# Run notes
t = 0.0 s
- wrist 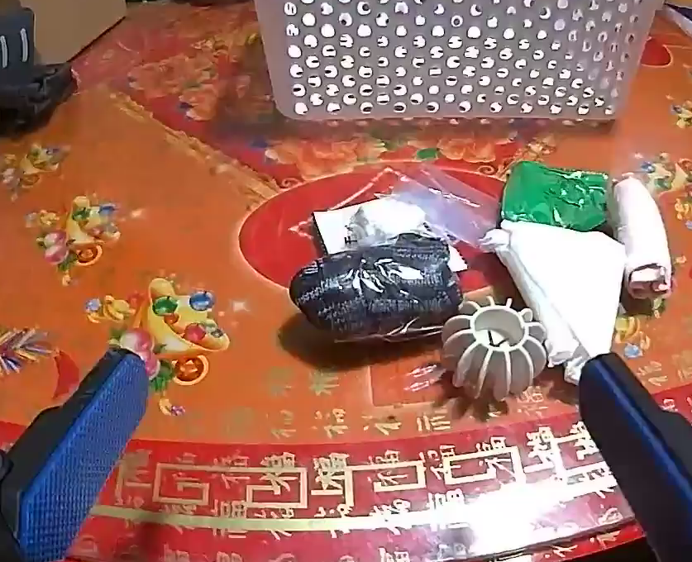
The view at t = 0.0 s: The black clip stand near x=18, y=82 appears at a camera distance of 36.4 centimeters.
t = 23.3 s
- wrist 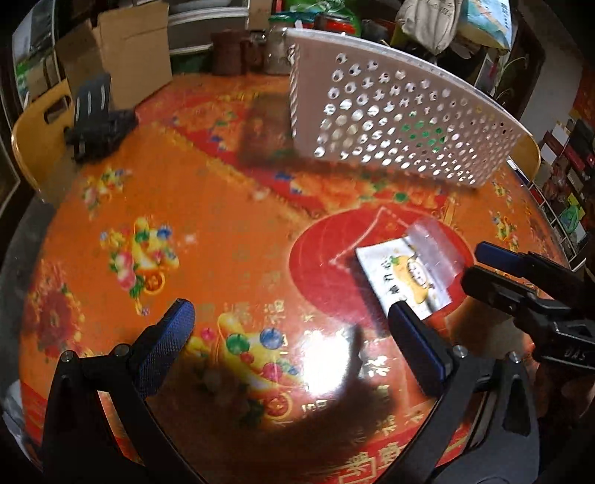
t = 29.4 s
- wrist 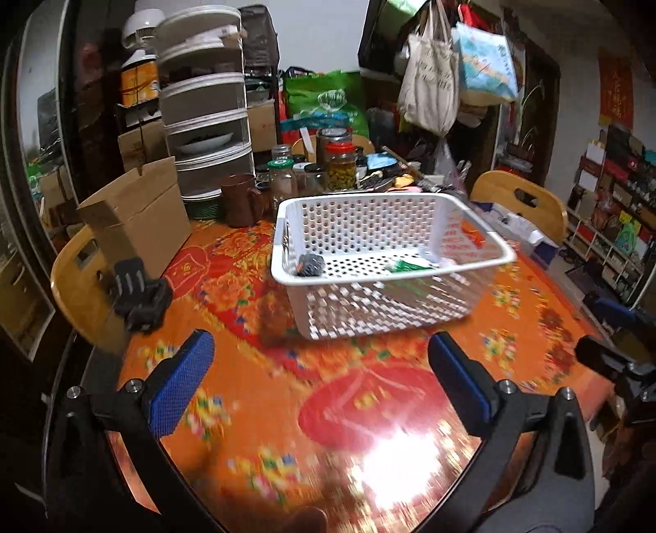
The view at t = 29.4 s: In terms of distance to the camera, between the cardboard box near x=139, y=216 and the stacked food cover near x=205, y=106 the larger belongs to the stacked food cover.
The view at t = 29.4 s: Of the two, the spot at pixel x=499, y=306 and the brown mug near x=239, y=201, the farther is the brown mug near x=239, y=201.
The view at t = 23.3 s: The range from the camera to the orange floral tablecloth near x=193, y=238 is 15.8 centimeters.
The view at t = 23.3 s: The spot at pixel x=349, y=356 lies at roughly 12.2 centimeters from the camera.
